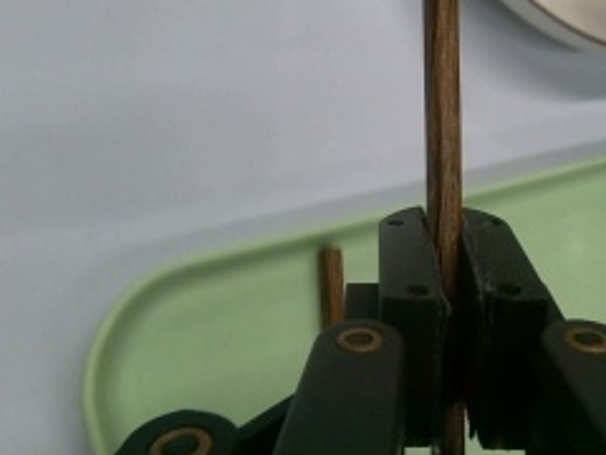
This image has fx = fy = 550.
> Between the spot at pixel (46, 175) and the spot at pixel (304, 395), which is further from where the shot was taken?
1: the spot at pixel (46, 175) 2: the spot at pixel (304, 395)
1
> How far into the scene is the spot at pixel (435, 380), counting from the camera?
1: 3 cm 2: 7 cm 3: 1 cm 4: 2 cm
2
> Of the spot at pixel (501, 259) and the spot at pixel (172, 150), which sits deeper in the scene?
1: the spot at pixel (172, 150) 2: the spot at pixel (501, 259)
1
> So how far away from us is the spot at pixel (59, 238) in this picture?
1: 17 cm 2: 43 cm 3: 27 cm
1
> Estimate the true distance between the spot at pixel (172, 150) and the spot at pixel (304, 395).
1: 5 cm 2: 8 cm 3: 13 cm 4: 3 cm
3
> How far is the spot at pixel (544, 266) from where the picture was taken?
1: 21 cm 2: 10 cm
1
